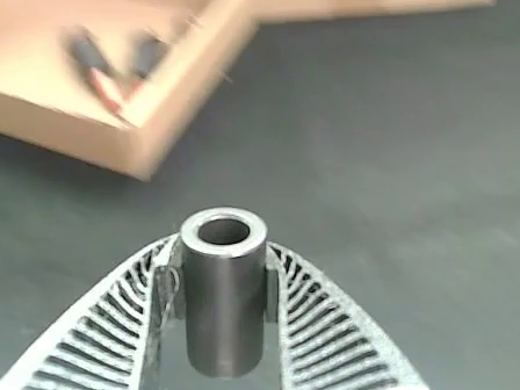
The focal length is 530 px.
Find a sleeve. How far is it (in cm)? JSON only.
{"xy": [223, 302], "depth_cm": 12.0}
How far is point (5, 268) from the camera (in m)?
0.258
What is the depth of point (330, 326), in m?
0.101
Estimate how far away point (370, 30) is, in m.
0.377
